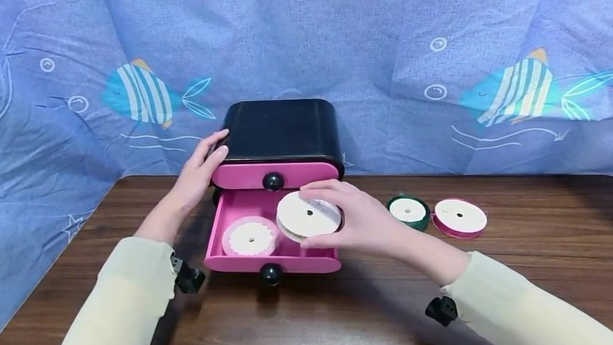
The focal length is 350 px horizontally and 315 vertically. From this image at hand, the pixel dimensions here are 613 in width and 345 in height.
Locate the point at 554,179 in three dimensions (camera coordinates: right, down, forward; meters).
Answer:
(0.482, 0.015, 0.704)

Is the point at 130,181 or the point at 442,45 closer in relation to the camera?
the point at 442,45

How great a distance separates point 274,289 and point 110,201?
1.308 feet

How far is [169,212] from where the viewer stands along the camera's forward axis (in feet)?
1.435

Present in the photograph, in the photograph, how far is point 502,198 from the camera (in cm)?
65.2

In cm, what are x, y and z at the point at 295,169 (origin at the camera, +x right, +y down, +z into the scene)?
(-1.6, -0.5, 48.2)

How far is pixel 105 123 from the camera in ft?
2.050

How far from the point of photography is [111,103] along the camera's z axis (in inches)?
23.80

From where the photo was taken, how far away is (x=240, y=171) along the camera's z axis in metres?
0.488

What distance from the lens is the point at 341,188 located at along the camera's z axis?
42.0 cm

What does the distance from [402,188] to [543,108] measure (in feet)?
0.852

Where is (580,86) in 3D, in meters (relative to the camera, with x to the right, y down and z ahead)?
(0.411, -0.143, 0.534)

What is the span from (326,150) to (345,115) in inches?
7.12

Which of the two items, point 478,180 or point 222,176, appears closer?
point 222,176

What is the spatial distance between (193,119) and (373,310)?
45.7 cm

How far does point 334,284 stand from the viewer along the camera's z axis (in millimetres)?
520

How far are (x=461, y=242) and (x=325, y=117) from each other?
0.311 metres

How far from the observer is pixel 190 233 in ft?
1.945

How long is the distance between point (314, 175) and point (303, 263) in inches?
5.06

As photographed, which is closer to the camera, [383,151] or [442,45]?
[442,45]

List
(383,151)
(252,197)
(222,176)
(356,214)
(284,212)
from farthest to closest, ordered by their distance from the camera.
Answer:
(383,151) → (252,197) → (222,176) → (284,212) → (356,214)

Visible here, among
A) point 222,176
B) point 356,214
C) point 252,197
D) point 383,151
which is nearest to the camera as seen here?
point 356,214

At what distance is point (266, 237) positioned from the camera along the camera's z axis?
1.593 feet
